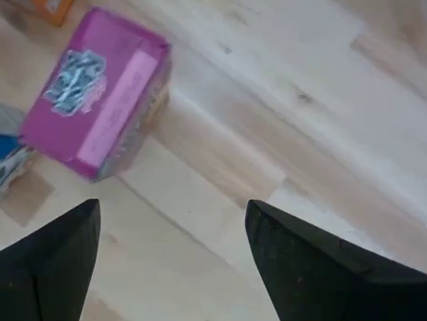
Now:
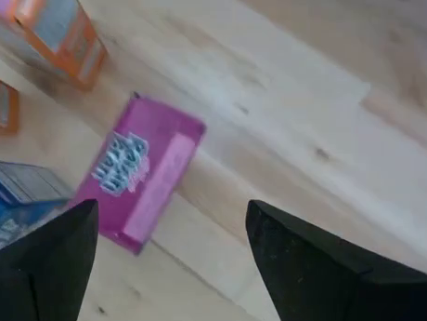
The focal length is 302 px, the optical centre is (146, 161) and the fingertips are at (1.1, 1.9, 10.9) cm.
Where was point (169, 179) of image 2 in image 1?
[128, 100]
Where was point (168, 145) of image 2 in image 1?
[127, 64]
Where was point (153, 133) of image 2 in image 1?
[111, 50]
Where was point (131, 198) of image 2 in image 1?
[85, 120]
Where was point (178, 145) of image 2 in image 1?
[138, 63]
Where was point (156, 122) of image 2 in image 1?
[114, 38]
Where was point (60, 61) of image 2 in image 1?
out of view
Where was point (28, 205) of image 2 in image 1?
out of view
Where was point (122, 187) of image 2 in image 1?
[76, 107]
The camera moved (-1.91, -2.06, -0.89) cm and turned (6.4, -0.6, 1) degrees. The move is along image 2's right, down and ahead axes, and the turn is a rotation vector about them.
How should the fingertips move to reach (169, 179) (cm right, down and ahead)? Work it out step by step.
Match in image 1: (128, 100)
Lens distortion: small
With the camera's turn undone = (128, 100) rotated by (-6.4, 0.6, -1) degrees = (131, 135)
Disparity in y = 135 - 179 = -44 px
Pixels from centre = 135 - 161 = -26 px
Depth = (focal length × move down - pixels from centre × move ahead) / disparity = (302 × (-2.06) - (-26) × (-0.89)) / (-44) = (-622.12 - 23.14) / (-44) = -645.26 / (-44) = 14.7 cm
Right of the camera = (x - centre x) × depth / focal length = (169 - 146) × 14.7 / 302 = 1.1 cm
Down from the camera = (y - centre y) × depth / focal length = (179 - 161) × 14.7 / 302 = 0.9 cm
Offset = (right, down, depth) - fingertips = (1.1, 0.9, 14.7) - (1.1, 1.9, 10.9) = (0.0, -1.0, 3.8) cm
Between the fingers? no
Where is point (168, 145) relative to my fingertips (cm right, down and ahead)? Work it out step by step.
Match in image 1: (127, 64)
Lens distortion: small
With the camera's turn undone = (127, 64) rotated by (-6.4, 0.6, -1) degrees = (129, 100)
Disparity in y = 100 - 145 = -45 px
Pixels from centre = 100 - 161 = -61 px
Depth = (focal length × move down - pixels from centre × move ahead) / disparity = (302 × (-2.06) - (-61) × (-0.89)) / (-45) = (-622.12 - 54.29) / (-45) = -676.41 / (-45) = 15.0 cm
Right of the camera = (x - centre x) × depth / focal length = (168 - 146) × 15.0 / 302 = 1.1 cm
Down from the camera = (y - centre y) × depth / focal length = (145 - 161) × 15.0 / 302 = -0.8 cm
Offset = (right, down, depth) - fingertips = (1.1, -0.8, 15.0) - (1.1, 1.9, 10.9) = (0.0, -2.7, 4.1) cm
Between the fingers? no
